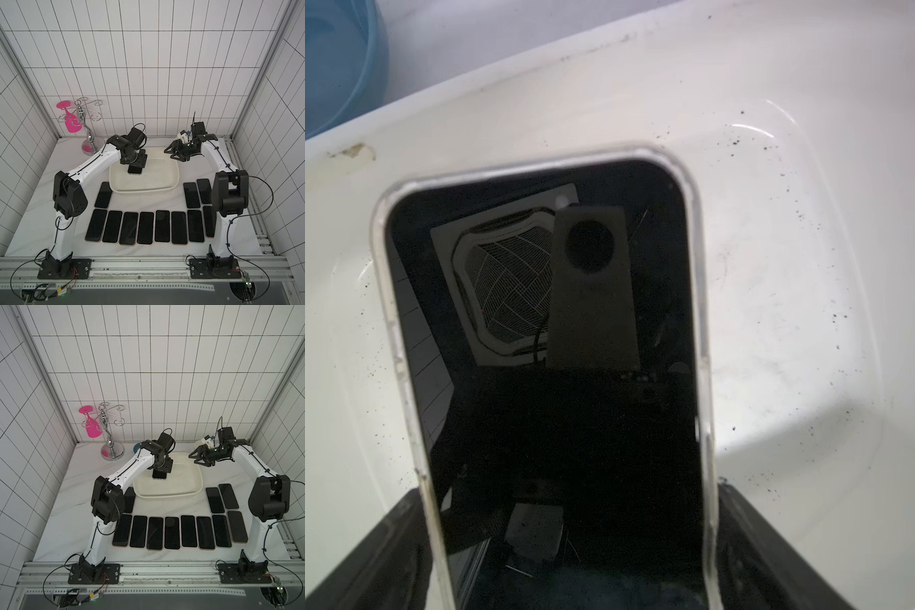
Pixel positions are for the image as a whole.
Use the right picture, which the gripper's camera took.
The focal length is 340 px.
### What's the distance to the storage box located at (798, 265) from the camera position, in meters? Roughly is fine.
Maybe 0.24 meters.

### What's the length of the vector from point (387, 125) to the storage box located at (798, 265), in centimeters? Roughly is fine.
I'd say 24 centimeters.

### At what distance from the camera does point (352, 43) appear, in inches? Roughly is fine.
The camera is 7 inches from point (352, 43).

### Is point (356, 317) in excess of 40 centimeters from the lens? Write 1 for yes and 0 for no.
0

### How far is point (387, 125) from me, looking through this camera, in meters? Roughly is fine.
It's about 0.13 meters away.

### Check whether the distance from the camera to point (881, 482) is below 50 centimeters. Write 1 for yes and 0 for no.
1

